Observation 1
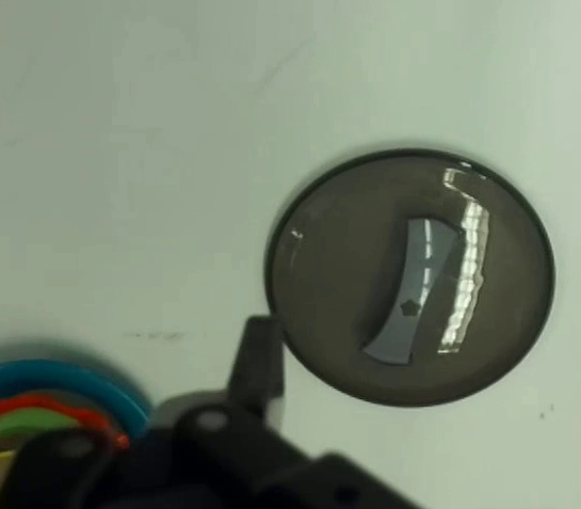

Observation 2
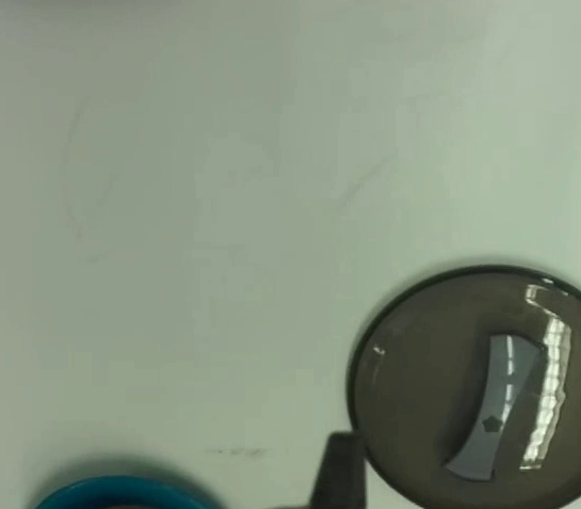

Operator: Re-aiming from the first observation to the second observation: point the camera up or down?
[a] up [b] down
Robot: [a]
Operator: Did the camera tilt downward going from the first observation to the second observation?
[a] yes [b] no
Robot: [b]
